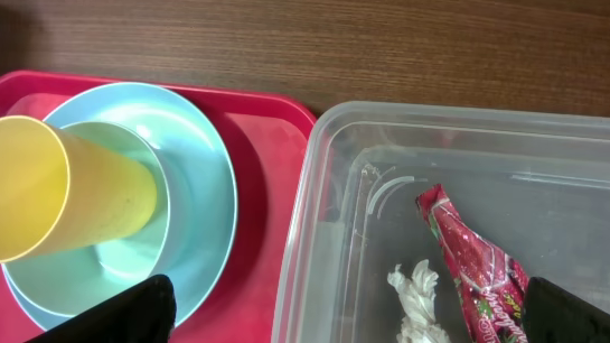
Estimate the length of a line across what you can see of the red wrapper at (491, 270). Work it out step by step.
Physical span ≈ 3.8 cm
Endpoints: (456, 284), (516, 261)
Span in the image = √((516 - 456)² + (284 - 261)²) = 64 px
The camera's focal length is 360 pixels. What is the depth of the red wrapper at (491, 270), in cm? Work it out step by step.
Distance = focal length · physical span / span in the image = 360 · 3.8 / 64 = 21.4 cm
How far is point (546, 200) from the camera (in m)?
0.229
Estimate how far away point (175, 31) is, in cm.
29.1
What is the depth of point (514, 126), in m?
0.146
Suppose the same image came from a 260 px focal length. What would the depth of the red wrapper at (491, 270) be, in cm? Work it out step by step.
Distance = focal length · physical span / span in the image = 260 · 3.8 / 64 = 15.4 cm
